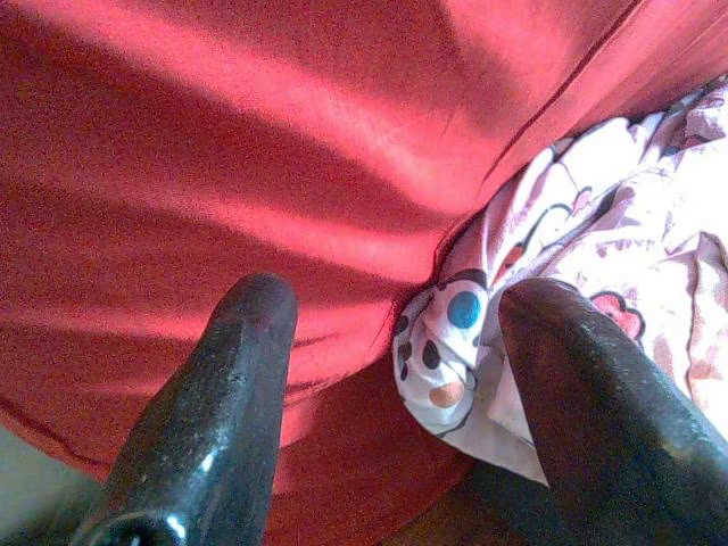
**Depth estimate for point (x=362, y=333), please. Reply in plain English.**
About 32.7 centimeters from the camera.

**So how far away from us is point (x=597, y=379) in this picture? Reply in plain English.**
6.6 centimeters from the camera.

**Quick check: how far is point (x=709, y=327) from point (x=619, y=353)? Reply in plain English.**
34.6 centimeters or so.

**What's the z-distance of point (x=691, y=185) from the camera? Reply in plain English.**
Estimated at 40.3 centimeters.

**Depth of point (x=709, y=327) from the viewer? Reply in plain English.**
About 33.4 centimeters from the camera.

